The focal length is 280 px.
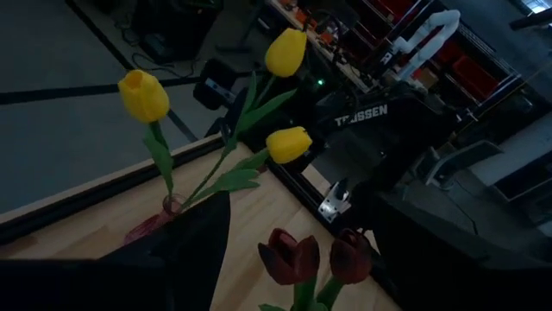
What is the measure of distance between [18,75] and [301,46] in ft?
6.207

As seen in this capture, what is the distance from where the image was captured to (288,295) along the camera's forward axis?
21.32 inches

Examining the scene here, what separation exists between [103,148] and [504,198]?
5947 millimetres

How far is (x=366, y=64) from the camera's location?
10.226 feet

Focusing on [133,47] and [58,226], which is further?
[133,47]

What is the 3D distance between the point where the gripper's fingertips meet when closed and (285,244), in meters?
0.129

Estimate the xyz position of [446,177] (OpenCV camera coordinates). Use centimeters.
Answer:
(179.1, 20.4, 294.8)

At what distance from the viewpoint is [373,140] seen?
3767 mm

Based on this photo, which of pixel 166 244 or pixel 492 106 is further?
pixel 492 106

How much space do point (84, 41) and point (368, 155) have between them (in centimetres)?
315.0

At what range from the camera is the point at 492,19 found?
3.660 meters

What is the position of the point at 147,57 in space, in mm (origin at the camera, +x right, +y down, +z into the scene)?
(-1068, -828, 2281)

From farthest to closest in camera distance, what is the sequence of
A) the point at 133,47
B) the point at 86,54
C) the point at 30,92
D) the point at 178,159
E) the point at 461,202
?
the point at 461,202, the point at 133,47, the point at 86,54, the point at 30,92, the point at 178,159

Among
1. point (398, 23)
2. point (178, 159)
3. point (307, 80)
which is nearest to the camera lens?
point (307, 80)

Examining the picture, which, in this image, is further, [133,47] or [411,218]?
[133,47]

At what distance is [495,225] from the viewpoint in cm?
439.1

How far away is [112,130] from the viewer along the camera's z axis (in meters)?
1.608

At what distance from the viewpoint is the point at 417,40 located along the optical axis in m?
2.317

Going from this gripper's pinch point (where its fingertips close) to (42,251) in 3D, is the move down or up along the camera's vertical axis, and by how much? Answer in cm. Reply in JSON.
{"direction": "down", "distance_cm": 10.3}

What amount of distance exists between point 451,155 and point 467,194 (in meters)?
2.434

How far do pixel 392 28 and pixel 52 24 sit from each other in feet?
11.428

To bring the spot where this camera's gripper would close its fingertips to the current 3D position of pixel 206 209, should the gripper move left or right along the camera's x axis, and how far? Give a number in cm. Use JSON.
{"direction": "left", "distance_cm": 3.2}

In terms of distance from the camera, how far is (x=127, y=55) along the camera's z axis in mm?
2137

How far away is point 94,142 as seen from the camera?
1.494 meters

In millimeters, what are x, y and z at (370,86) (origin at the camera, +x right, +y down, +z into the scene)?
(888, -684, 2671)

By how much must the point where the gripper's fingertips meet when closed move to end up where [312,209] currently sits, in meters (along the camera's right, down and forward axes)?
(0.083, 0.118, 0.643)

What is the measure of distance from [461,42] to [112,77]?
4163mm
